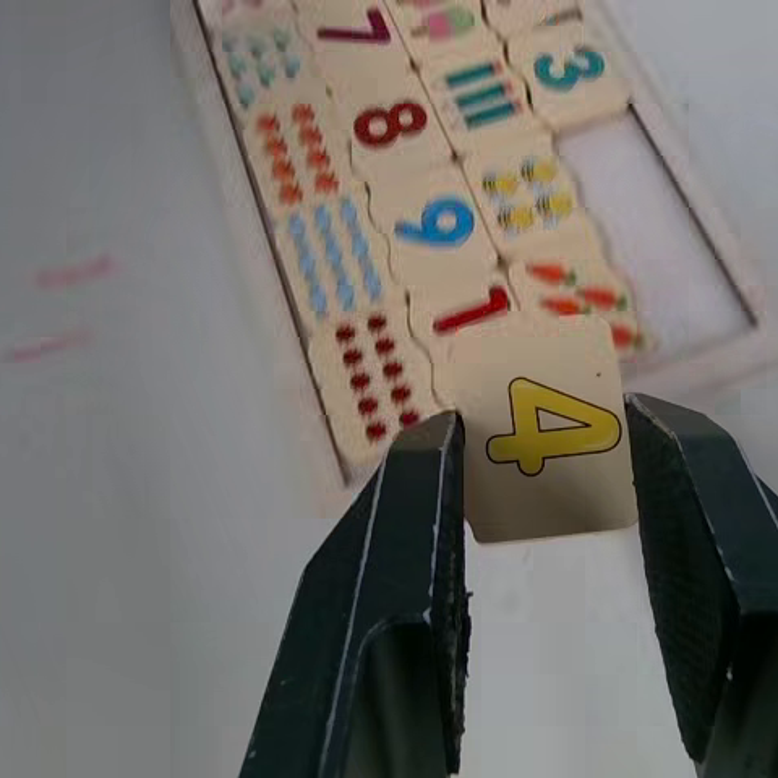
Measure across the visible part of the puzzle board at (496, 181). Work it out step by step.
Physical span ~ 12.7 cm
Opposite edges: (245, 258), (671, 128)
Span in the image = sqrt((671 - 245)**2 + (258 - 128)**2) = 445 px
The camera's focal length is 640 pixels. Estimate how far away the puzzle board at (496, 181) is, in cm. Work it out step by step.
Distance from the camera = focal length * physical span / span in the image = 640 * 12.7 / 445 = 18.3 cm
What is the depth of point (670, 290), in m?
0.17
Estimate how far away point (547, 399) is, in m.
0.10
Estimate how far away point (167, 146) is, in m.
0.19
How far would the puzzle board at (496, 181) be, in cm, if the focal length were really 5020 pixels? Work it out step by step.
Distance from the camera = focal length * physical span / span in the image = 5020 * 12.7 / 445 = 143.3 cm
